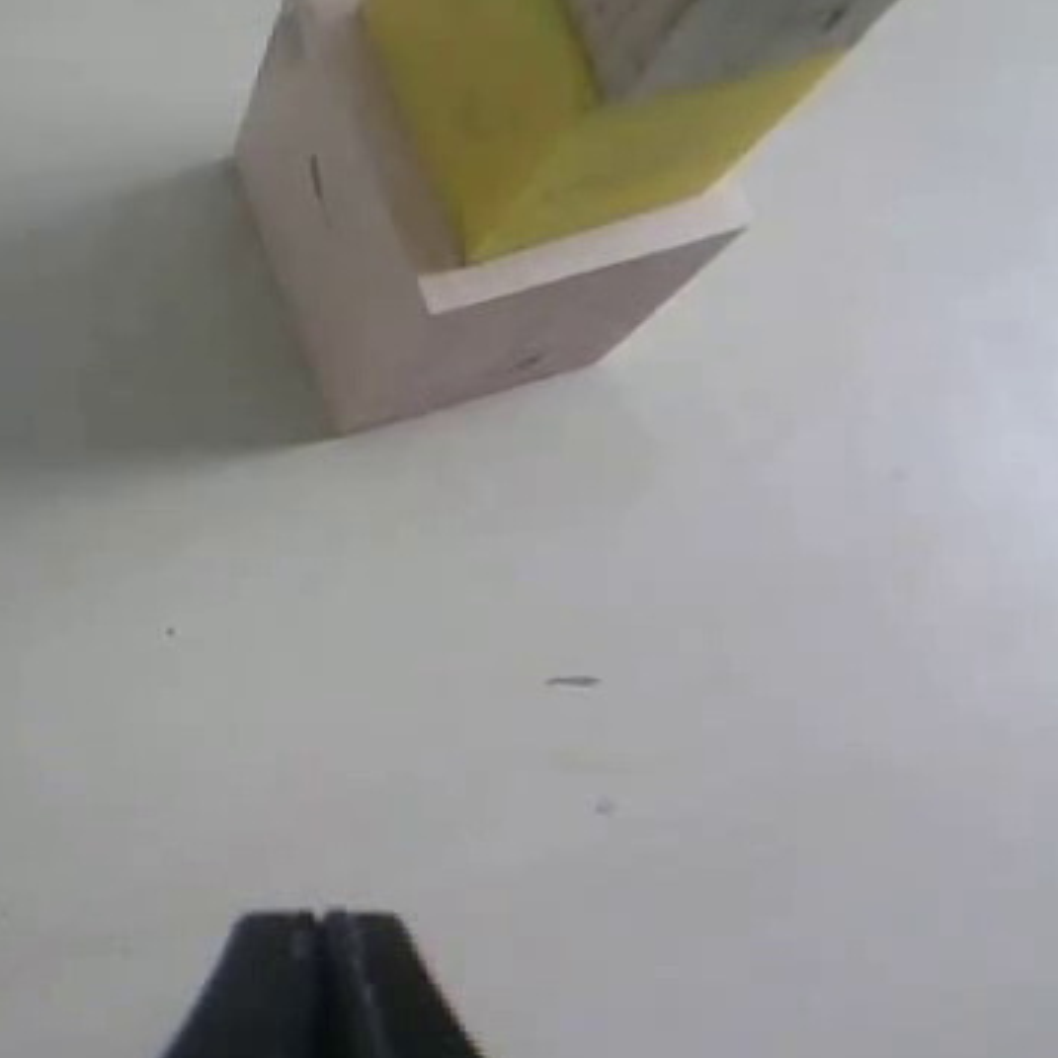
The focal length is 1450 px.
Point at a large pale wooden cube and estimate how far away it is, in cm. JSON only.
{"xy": [413, 330], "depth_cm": 31.2}
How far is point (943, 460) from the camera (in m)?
0.416
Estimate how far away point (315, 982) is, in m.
0.102
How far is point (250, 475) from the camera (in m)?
0.367
